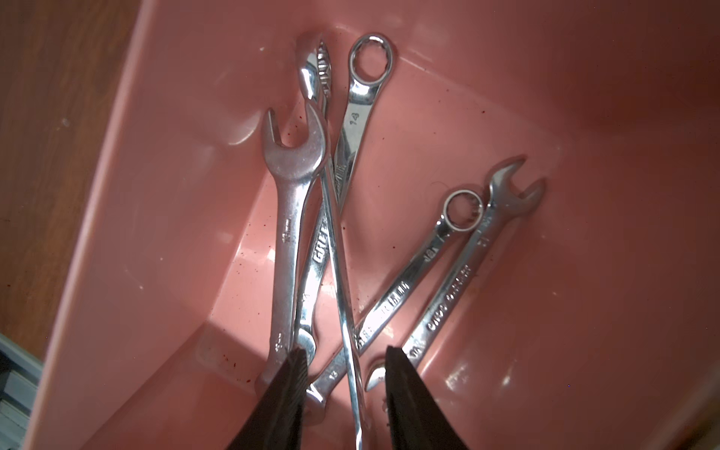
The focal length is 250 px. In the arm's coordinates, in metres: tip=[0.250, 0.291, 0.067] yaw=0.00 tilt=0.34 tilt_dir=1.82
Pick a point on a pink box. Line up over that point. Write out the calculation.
Pink box: pixel (136, 234)
Where the gripper would land: (361, 302)
Offset right in the image ≈ -0.072 m
Offset up in the image ≈ 0.048 m
Image right, in the arm's axes = (cos(yaw), sin(yaw)) = (cos(0.00), sin(0.00)) = (1.000, 0.000)
Image up, in the arm's axes = (-sin(yaw), cos(yaw)) = (0.000, 1.000)
Move = offset right × image right + offset up × image up = -0.072 × (1.000, 0.000) + 0.048 × (0.000, 1.000) = (-0.072, 0.048) m
Target = tip + move = (0.250, 0.291) + (-0.072, 0.048) = (0.178, 0.339) m
Length of the move = √((-0.072)² + 0.048²) = 0.087 m
Lined up already (within 0.02 m)? 0.087 ≥ 0.02, so no
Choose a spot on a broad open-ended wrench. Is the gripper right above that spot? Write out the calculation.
Broad open-ended wrench: pixel (288, 234)
Where the gripper would land: (361, 302)
Offset right in the image ≈ -0.038 m
Offset up in the image ≈ 0.040 m
Image right, in the arm's axes = (cos(yaw), sin(yaw)) = (cos(0.00), sin(0.00)) = (1.000, 0.000)
Image up, in the arm's axes = (-sin(yaw), cos(yaw)) = (0.000, 1.000)
Move = offset right × image right + offset up × image up = -0.038 × (1.000, 0.000) + 0.040 × (0.000, 1.000) = (-0.038, 0.040) m
Target = tip + move = (0.250, 0.291) + (-0.038, 0.040) = (0.212, 0.331) m
Length of the move = √((-0.038)² + 0.040²) = 0.055 m
Lined up (within 0.02 m)? 0.055 ≥ 0.02, so no
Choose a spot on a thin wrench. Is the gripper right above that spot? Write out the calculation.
Thin wrench: pixel (339, 272)
Where the gripper would land: (361, 302)
Offset right in the image ≈ -0.012 m
Offset up in the image ≈ 0.019 m
Image right, in the arm's axes = (cos(yaw), sin(yaw)) = (cos(0.00), sin(0.00)) = (1.000, 0.000)
Image up, in the arm's axes = (-sin(yaw), cos(yaw)) = (0.000, 1.000)
Move = offset right × image right + offset up × image up = -0.012 × (1.000, 0.000) + 0.019 × (0.000, 1.000) = (-0.012, 0.019) m
Target = tip + move = (0.250, 0.291) + (-0.012, 0.019) = (0.238, 0.310) m
Length of the move = √((-0.012)² + 0.019²) = 0.022 m
Lined up (within 0.02 m)? 0.022 ≥ 0.02, so no
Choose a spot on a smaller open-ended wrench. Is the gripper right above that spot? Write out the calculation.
Smaller open-ended wrench: pixel (460, 280)
Where the gripper would land: (361, 302)
Offset right in the image ≈ 0.054 m
Offset up in the image ≈ 0.016 m
Image right, in the arm's axes = (cos(yaw), sin(yaw)) = (cos(0.00), sin(0.00)) = (1.000, 0.000)
Image up, in the arm's axes = (-sin(yaw), cos(yaw)) = (0.000, 1.000)
Move = offset right × image right + offset up × image up = 0.054 × (1.000, 0.000) + 0.016 × (0.000, 1.000) = (0.054, 0.016) m
Target = tip + move = (0.250, 0.291) + (0.054, 0.016) = (0.304, 0.307) m
Length of the move = √(0.054² + 0.016²) = 0.056 m
Lined up (within 0.02 m)? 0.056 ≥ 0.02, so no
